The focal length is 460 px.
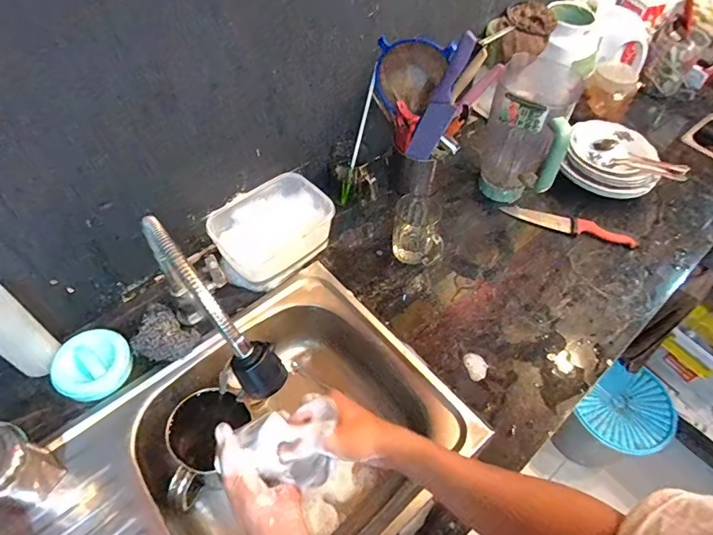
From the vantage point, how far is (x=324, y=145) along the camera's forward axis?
84.4cm

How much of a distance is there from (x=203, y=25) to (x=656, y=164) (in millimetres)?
859

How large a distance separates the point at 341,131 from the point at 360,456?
58.1cm

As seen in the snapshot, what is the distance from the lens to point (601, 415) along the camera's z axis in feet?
4.31

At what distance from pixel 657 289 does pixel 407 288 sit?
1.518 feet

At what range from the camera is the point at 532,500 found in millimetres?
434

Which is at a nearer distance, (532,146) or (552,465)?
(532,146)

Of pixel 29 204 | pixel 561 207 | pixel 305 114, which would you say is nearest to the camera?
pixel 29 204

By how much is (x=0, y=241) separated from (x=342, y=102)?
1.789 feet

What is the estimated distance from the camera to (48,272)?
0.64 metres

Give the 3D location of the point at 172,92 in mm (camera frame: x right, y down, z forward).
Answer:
(-239, -226, 592)

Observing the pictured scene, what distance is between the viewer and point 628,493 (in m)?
1.41

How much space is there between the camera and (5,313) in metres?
0.59

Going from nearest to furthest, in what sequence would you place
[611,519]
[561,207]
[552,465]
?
[611,519] → [561,207] → [552,465]

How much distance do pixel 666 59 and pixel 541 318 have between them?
80.4 cm

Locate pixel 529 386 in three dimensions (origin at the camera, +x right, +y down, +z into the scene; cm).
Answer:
(26.7, 18.3, 70.3)

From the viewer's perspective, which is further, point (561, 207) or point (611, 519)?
point (561, 207)

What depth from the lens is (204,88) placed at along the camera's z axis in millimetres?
620

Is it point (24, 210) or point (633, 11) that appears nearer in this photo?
point (24, 210)

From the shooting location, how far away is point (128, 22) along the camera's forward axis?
20.02 inches

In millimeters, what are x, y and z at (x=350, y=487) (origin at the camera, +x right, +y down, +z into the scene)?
(-9, 342, 710)

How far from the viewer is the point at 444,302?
31.06 inches

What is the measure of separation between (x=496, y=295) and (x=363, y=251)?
9.96 inches
